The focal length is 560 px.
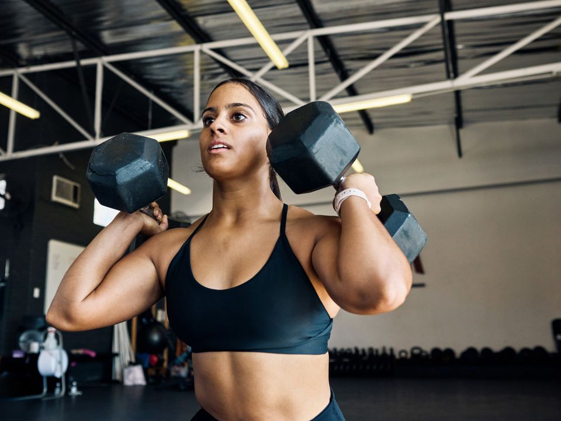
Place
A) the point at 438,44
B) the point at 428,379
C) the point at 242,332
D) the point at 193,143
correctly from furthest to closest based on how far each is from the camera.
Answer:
the point at 193,143 > the point at 428,379 > the point at 438,44 > the point at 242,332

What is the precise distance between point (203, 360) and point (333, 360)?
322 inches

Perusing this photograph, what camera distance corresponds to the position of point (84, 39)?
6.50 meters

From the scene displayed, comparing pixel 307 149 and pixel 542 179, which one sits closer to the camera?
pixel 307 149

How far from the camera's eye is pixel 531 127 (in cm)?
922

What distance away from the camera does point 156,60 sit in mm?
7336

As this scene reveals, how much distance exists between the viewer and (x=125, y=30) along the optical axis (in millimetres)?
6436

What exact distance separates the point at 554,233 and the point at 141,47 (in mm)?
6811

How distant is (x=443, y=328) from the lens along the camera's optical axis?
9.13 m

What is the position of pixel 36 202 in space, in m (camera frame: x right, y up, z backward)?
(-3.23, 0.10, -7.24)

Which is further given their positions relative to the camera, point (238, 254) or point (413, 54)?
point (413, 54)

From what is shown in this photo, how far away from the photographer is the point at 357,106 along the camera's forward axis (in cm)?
549

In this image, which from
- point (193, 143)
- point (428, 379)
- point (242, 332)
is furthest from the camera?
point (193, 143)

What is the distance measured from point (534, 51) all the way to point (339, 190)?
280 inches

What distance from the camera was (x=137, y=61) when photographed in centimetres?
735

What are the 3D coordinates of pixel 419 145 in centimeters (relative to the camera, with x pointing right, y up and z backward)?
(238, 111, -966)

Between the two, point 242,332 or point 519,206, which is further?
point 519,206

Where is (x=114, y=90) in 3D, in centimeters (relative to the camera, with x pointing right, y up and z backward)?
(-258, 186, -853)

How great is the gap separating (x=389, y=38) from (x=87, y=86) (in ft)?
14.8

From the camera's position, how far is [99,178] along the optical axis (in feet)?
3.10

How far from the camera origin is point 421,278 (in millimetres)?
9412

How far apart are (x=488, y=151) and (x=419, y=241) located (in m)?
9.05

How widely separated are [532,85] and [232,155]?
320 inches
